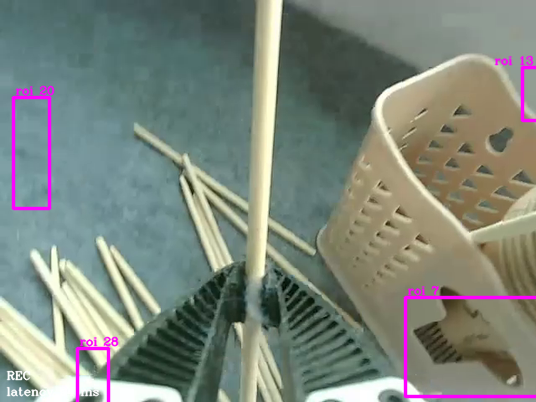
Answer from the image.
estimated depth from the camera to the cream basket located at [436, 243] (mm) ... 166
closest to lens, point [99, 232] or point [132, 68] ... point [99, 232]
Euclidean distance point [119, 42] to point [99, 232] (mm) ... 204
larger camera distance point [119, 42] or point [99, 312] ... point [119, 42]
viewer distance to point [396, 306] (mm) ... 233
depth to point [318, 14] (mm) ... 426
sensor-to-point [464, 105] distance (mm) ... 205
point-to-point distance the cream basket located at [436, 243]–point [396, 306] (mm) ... 82
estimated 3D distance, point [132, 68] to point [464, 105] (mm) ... 306
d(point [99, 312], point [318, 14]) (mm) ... 371
